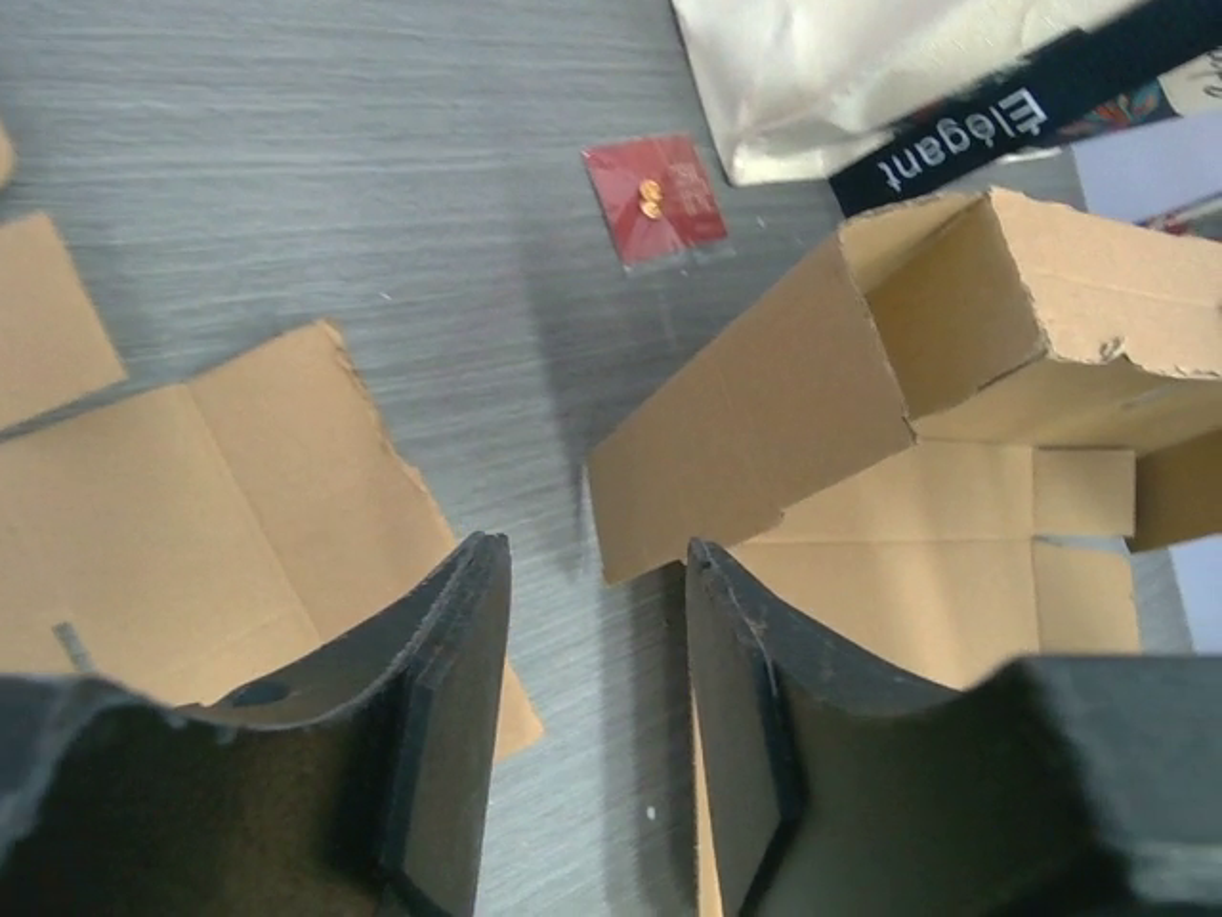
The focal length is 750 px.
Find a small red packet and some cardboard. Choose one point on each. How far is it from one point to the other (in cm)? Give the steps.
Small red packet: at (652, 180), depth ≈ 37.9 cm
Cardboard: at (205, 526), depth ≈ 26.1 cm
Offset in the image plane ≈ 23.2 cm
Depth offset = 37.9 - 26.1 = 11.8 cm
Straight-line distance = sqrt(offset in the image plane^2 + depth offset^2) = sqrt(23.2^2 + 11.8^2) = 26.0 cm
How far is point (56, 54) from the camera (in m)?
0.259
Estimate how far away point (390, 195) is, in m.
0.313
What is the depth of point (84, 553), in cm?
24.4
